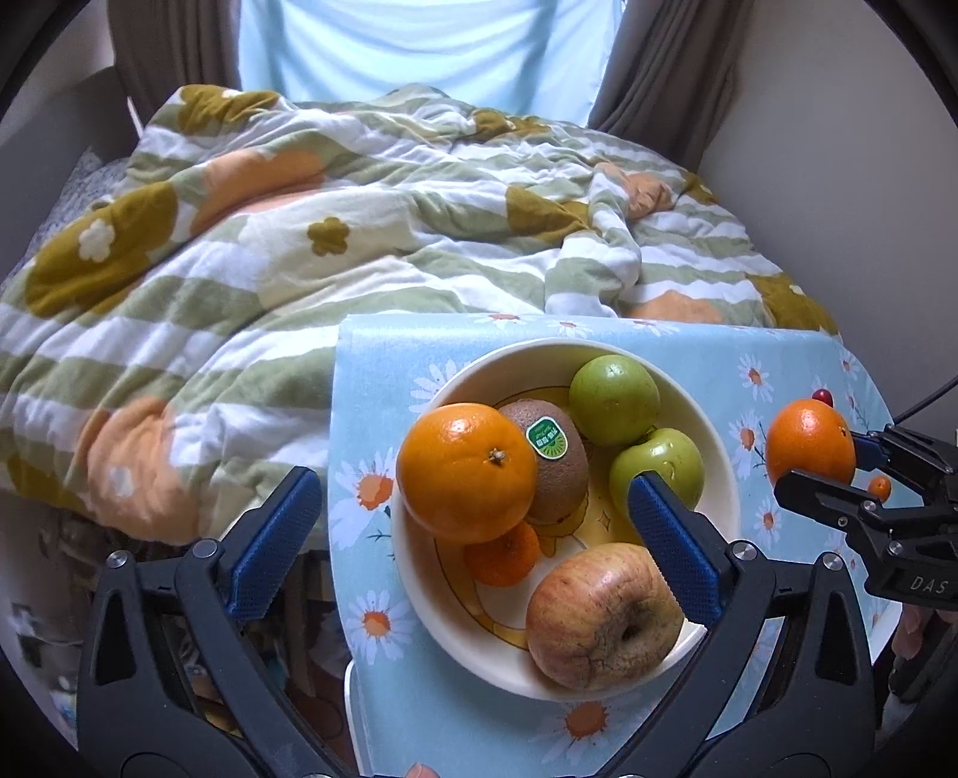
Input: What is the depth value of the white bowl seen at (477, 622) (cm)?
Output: about 14.7 cm
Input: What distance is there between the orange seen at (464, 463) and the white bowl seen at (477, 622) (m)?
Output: about 0.092 m
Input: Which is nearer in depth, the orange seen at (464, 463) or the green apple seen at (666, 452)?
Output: the orange
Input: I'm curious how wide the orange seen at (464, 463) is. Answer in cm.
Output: about 5.4 cm
